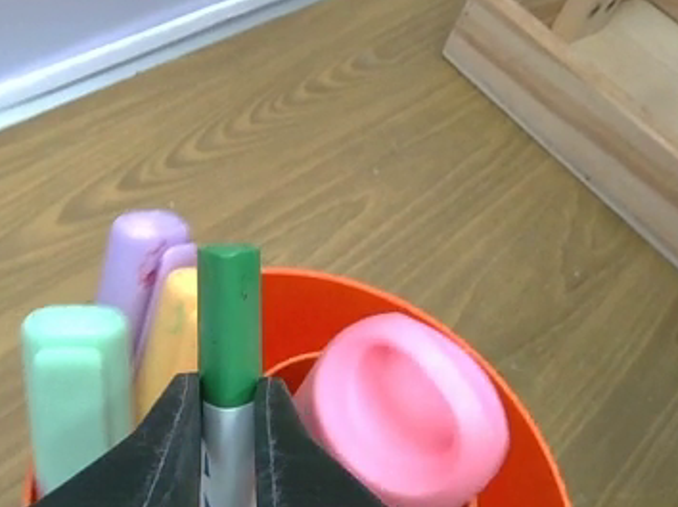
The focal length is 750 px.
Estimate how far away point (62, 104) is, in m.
0.39
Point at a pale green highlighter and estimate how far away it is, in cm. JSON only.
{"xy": [73, 345], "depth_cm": 16.3}
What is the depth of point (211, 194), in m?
0.38
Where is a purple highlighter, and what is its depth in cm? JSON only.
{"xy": [140, 234], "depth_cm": 18.3}
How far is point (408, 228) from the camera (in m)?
0.39
